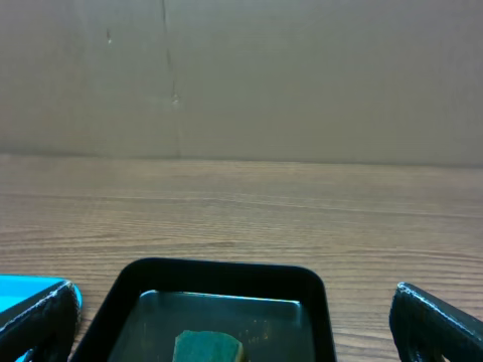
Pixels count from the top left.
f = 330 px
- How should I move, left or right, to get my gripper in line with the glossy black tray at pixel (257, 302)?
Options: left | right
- right
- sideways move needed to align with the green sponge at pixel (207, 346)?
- left 1.9 cm
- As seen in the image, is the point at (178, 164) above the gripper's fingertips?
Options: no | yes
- yes
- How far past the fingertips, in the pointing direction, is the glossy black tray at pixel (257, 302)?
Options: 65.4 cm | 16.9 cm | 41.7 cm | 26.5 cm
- 16.9 cm
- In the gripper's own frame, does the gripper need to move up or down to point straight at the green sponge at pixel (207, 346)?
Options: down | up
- down
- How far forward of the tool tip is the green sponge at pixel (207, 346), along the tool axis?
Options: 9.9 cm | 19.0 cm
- 9.9 cm
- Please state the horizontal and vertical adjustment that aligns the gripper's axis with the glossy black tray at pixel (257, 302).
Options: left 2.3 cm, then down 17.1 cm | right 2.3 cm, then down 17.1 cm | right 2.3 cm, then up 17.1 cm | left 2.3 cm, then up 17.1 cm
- right 2.3 cm, then down 17.1 cm
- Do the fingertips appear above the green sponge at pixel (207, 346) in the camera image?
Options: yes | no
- yes
